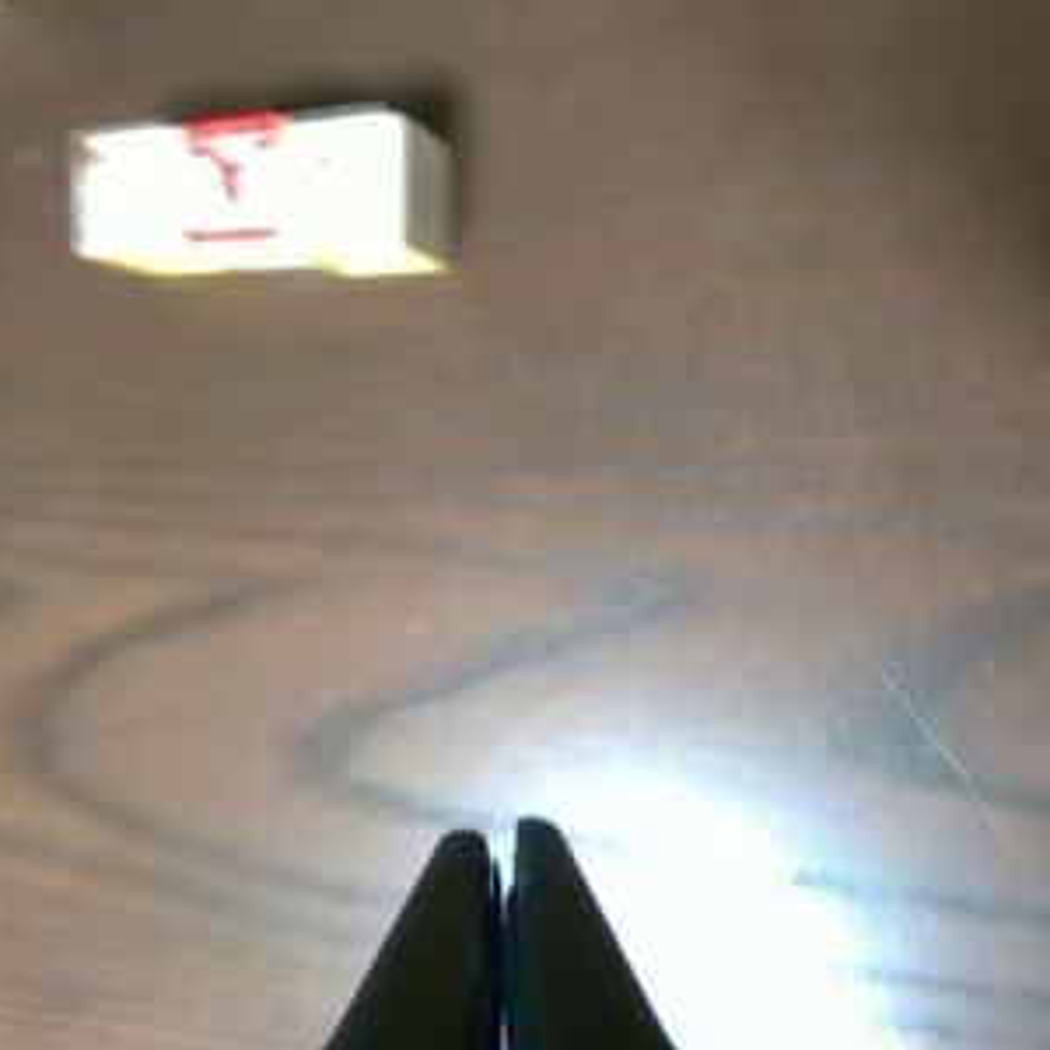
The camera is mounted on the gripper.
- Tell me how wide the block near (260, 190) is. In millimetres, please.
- 36 mm
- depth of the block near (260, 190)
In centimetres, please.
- 26.6 cm
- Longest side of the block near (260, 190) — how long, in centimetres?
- 9.5 cm
